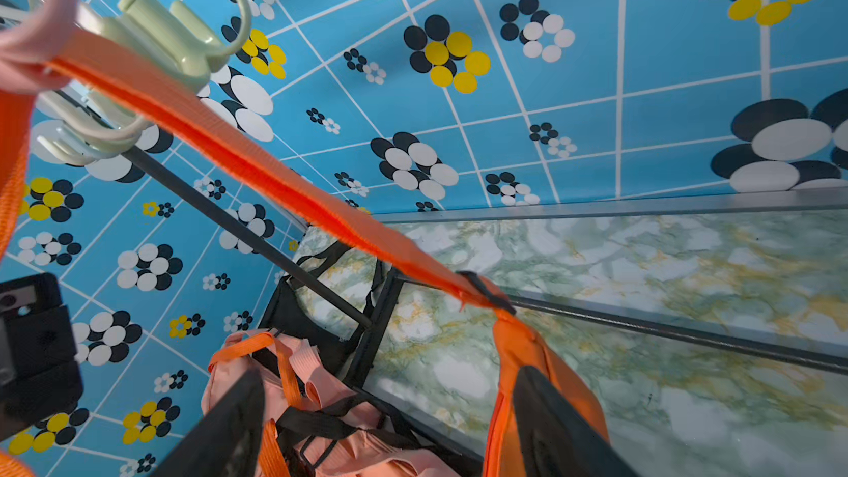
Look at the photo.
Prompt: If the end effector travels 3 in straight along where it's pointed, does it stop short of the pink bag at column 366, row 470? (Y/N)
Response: Y

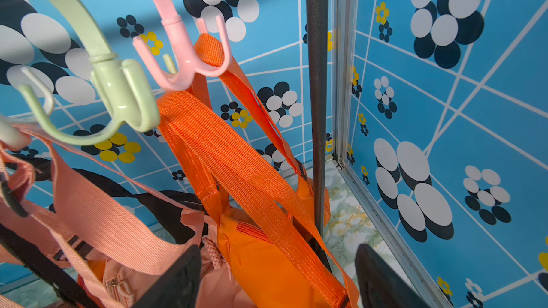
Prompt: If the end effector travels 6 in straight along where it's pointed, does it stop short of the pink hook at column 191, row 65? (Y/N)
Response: N

